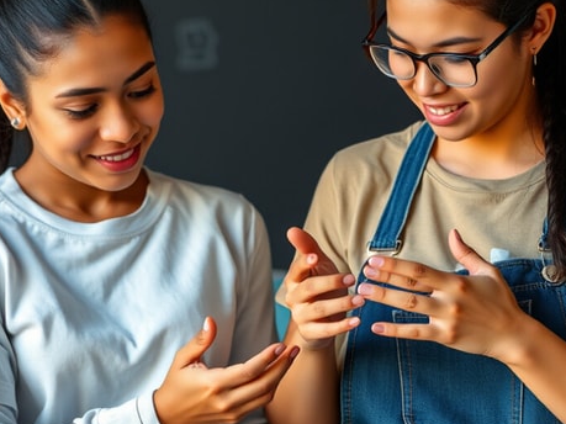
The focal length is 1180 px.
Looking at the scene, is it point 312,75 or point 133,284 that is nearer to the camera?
point 133,284

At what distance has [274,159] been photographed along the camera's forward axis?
3152 millimetres

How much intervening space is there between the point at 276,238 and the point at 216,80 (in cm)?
45

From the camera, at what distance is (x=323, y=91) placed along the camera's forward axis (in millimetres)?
3126

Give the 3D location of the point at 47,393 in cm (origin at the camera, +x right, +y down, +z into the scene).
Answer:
(-32, 25, 161)

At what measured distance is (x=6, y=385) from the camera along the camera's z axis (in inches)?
61.9

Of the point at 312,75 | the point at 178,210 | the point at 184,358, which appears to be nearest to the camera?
the point at 184,358

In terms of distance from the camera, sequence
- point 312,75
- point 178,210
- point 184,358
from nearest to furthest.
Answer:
point 184,358 < point 178,210 < point 312,75

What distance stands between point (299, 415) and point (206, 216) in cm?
33

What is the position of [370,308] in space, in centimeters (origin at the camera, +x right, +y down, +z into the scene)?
(12, 14, 168)

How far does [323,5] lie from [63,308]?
168cm

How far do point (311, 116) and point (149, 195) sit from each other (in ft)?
4.60

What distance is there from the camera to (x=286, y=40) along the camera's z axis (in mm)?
3118

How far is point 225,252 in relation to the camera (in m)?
1.75

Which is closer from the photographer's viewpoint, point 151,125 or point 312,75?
point 151,125

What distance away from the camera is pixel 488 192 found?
1652 millimetres

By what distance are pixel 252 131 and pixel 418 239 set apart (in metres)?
1.52

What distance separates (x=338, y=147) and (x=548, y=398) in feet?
5.62

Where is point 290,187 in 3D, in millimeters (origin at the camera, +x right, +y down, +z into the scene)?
(20, -64, 3160)

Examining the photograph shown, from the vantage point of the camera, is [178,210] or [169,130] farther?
[169,130]

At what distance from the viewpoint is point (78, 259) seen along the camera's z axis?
168 cm

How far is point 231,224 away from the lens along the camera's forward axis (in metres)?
1.79

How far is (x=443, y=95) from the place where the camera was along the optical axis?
154 cm
